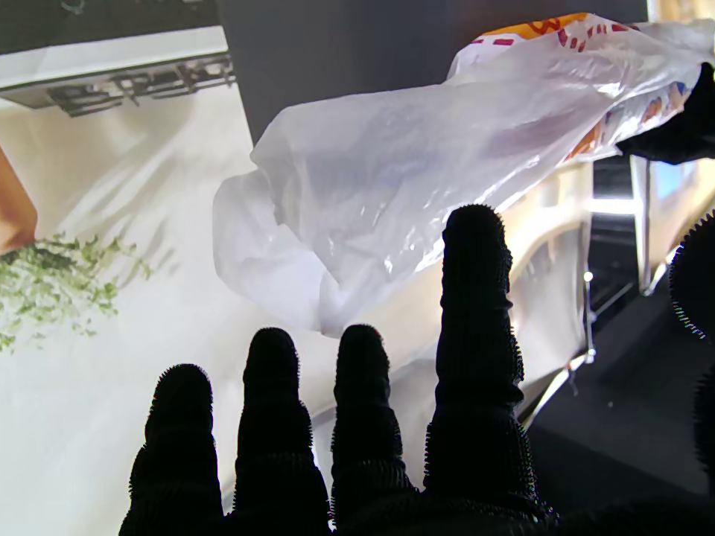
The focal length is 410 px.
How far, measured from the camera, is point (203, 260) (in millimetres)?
561

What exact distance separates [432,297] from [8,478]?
65.8 cm

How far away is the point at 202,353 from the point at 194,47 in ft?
1.337

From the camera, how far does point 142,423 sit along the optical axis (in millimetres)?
525

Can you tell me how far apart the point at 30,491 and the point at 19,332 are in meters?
0.180

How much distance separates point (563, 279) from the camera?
115.0 cm

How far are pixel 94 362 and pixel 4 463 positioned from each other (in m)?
0.132

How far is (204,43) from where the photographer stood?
562mm

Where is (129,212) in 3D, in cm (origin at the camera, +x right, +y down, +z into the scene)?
(-27.7, -6.8, 51.5)

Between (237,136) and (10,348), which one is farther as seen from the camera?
(237,136)

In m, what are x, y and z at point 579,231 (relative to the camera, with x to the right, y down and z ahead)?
(0.668, -0.111, 1.185)

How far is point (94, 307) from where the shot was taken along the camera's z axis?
1.636 feet

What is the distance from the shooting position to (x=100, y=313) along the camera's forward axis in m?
0.502

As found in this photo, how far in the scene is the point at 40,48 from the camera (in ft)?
1.534

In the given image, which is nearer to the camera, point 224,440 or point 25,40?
point 25,40

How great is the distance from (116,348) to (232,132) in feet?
1.040

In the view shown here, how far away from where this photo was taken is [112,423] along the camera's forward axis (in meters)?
0.510

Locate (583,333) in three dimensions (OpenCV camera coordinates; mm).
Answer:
(716, 206, 1241)

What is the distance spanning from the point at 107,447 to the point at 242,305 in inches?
8.99

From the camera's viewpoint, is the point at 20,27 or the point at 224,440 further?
the point at 224,440

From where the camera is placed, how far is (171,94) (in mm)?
540
